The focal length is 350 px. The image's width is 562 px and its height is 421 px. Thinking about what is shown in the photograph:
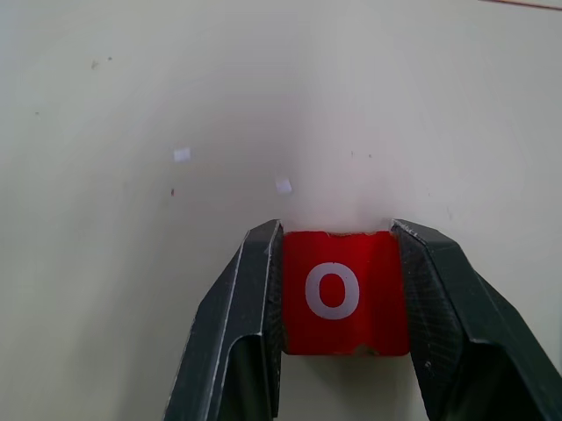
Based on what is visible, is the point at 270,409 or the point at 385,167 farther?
the point at 385,167

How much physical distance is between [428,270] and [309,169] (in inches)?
2.17

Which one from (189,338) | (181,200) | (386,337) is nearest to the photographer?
(189,338)

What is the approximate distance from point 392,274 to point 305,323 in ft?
0.09

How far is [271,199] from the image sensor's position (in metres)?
0.11

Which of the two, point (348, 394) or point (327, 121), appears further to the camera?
point (327, 121)

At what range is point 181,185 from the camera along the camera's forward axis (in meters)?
0.12

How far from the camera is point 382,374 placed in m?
0.09

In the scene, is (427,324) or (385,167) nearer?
(427,324)

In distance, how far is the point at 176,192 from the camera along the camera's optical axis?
0.377 feet

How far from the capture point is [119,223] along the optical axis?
0.11 metres

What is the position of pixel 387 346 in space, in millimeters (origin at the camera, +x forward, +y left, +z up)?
(85, -27, -33)

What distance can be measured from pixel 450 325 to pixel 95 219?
0.339ft

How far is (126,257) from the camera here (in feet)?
0.35

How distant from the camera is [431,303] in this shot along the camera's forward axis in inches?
2.75

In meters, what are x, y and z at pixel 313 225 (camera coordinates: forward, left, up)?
(0.110, -0.012, -0.005)

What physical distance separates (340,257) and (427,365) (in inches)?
1.29

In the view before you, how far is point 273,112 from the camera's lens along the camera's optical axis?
122mm

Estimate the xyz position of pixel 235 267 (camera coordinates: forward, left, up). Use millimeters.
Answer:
(75, 9, -12)

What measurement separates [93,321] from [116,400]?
22mm

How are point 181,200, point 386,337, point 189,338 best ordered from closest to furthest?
1. point 189,338
2. point 386,337
3. point 181,200

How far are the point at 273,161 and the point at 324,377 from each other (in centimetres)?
6.8

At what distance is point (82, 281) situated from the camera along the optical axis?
0.10m
